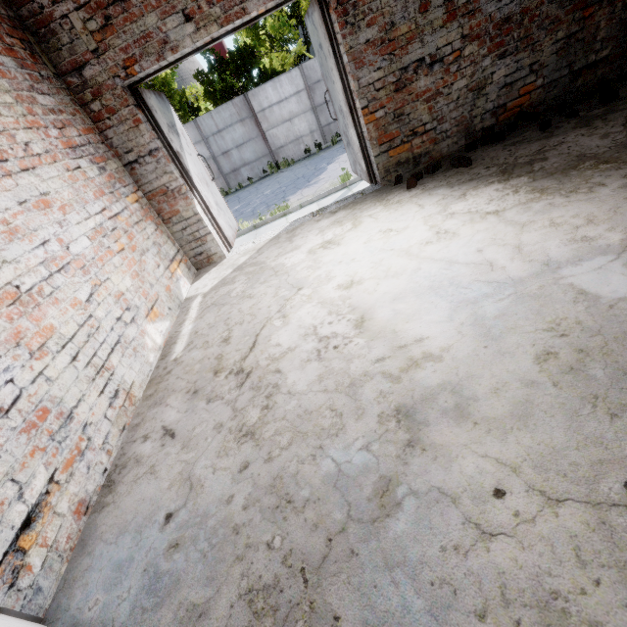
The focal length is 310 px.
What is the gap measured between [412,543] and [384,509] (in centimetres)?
15

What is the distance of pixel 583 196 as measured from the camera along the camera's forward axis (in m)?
2.33

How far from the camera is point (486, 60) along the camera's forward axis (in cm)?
369

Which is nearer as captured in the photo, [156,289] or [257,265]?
[156,289]

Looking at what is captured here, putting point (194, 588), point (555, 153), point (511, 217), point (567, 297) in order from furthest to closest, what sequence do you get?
point (555, 153) > point (511, 217) > point (567, 297) > point (194, 588)

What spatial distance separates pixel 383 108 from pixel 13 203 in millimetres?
3784

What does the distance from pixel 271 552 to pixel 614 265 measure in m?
2.26

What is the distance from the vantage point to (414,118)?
12.9ft

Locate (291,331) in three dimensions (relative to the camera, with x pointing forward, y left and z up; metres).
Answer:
(2.46, 0.17, -0.14)

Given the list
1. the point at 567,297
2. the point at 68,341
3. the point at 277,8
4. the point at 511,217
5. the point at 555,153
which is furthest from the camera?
the point at 277,8

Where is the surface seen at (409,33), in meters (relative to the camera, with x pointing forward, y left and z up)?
(3.47, -1.07, 3.10)

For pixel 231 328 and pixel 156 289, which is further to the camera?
pixel 156 289

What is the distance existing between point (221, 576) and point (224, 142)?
18.7 metres

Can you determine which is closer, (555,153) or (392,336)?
(392,336)

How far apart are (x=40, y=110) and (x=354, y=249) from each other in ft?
10.2

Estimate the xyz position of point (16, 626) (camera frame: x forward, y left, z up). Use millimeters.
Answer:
(984, 933, -982)

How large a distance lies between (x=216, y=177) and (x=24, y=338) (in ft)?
57.8

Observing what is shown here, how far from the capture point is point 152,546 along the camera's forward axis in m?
1.51

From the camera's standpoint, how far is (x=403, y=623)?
977 millimetres

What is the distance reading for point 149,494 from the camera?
1.76m

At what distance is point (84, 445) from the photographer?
1.95 m

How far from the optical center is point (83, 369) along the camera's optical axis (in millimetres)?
2160

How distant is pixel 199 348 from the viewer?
282 centimetres
